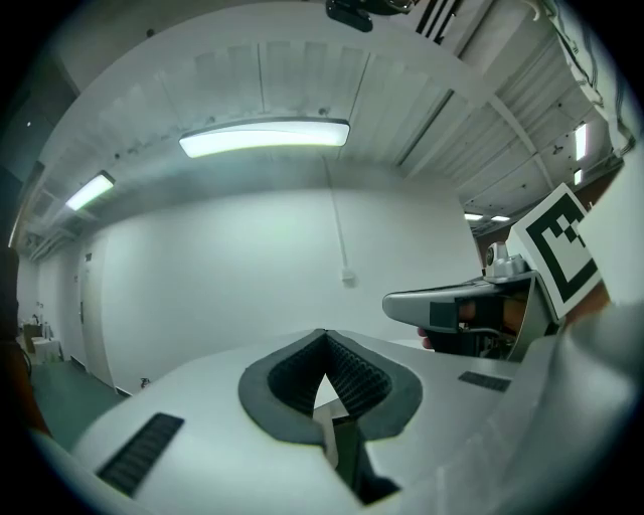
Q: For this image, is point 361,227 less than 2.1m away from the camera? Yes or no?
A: Yes.
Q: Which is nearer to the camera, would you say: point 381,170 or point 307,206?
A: Point 307,206.
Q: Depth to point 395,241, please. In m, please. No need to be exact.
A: 1.4m.
